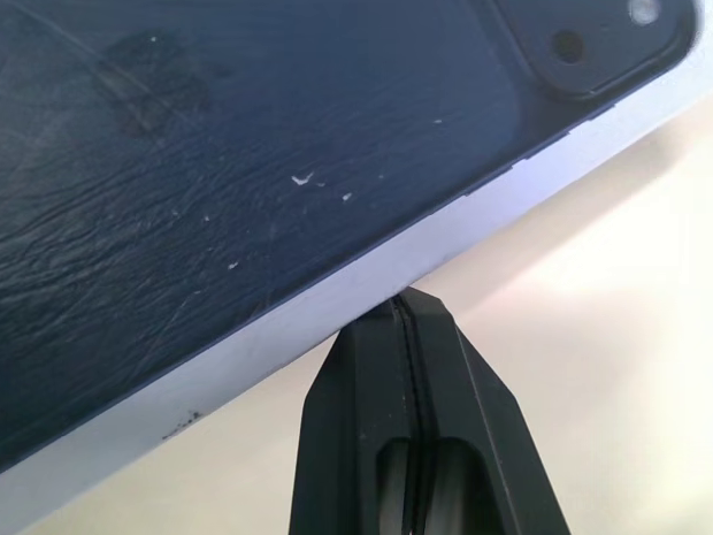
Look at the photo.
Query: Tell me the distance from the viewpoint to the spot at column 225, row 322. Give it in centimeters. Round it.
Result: 8 cm.
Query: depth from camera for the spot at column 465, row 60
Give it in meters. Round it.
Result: 0.09 m.
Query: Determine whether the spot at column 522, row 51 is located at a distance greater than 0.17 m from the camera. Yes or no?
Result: No.
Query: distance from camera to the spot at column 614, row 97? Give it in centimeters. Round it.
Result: 9 cm.
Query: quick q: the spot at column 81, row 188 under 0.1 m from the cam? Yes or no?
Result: Yes.
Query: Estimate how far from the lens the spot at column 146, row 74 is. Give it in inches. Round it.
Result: 3 in.
